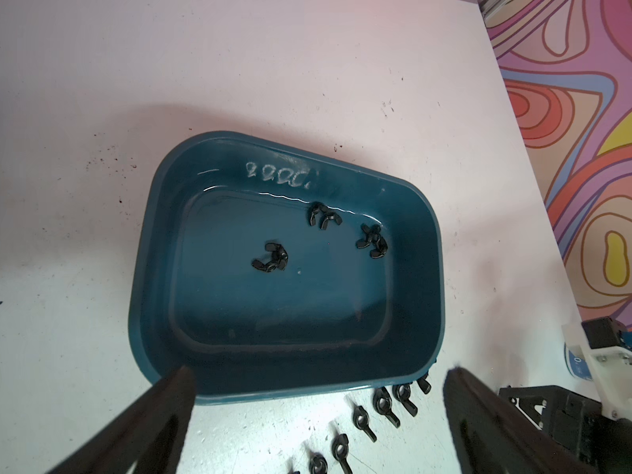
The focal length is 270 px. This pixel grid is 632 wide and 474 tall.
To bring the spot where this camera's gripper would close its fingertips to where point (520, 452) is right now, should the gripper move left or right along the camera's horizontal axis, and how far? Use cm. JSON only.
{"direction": "right", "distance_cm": 4.7}

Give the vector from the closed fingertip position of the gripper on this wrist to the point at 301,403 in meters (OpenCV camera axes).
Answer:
(-0.014, 0.092, 0.146)

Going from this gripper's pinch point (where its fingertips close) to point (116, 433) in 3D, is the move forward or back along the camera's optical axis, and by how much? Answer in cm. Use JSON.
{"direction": "back", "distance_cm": 3.0}

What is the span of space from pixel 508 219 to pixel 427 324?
287mm

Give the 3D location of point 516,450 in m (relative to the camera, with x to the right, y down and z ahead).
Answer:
(0.048, 0.048, 0.063)

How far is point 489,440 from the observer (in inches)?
2.88

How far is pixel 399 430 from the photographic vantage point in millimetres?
280

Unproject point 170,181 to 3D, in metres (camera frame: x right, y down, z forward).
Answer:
(-0.097, -0.035, 0.177)

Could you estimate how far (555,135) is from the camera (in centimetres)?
50.3

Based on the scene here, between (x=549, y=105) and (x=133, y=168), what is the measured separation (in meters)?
0.688

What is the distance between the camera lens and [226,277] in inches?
9.03

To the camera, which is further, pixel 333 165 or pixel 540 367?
pixel 540 367

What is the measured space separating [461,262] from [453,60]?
320mm

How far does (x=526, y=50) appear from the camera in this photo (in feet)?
1.676

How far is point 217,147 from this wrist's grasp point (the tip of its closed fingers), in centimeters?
16.0

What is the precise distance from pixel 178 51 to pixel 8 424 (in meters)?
0.288

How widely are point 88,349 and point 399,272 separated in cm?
27.6

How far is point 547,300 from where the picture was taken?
0.433 meters

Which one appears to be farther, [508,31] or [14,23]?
[508,31]

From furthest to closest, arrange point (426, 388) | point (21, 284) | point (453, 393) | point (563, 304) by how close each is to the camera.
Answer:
point (563, 304) > point (426, 388) > point (21, 284) > point (453, 393)

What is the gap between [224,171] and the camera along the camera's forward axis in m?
0.221

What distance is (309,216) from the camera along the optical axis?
0.889ft

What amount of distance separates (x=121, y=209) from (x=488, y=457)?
25.3 cm

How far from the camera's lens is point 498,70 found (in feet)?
1.613

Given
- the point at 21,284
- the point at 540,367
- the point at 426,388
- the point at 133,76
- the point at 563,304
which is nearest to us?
the point at 21,284

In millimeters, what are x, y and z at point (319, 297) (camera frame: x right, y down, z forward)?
(3, 56, 262)

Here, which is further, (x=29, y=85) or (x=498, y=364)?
(x=498, y=364)
